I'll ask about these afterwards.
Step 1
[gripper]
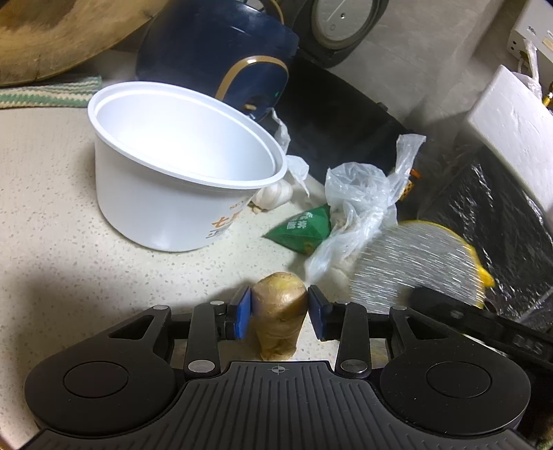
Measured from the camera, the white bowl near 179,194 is 13 centimetres away.
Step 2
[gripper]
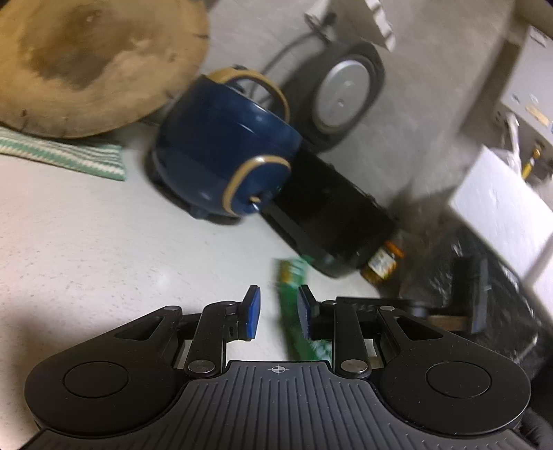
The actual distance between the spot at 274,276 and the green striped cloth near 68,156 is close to 34 centimetres.
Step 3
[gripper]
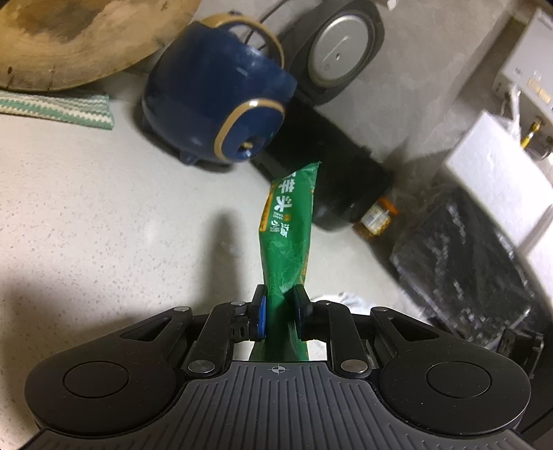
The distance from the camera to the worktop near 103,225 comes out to 18 centimetres.
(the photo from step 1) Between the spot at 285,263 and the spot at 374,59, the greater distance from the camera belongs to the spot at 374,59.
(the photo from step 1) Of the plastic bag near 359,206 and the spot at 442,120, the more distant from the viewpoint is the spot at 442,120.
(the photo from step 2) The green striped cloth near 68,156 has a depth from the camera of 24 centimetres.
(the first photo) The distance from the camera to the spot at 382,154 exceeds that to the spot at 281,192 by 14 centimetres.
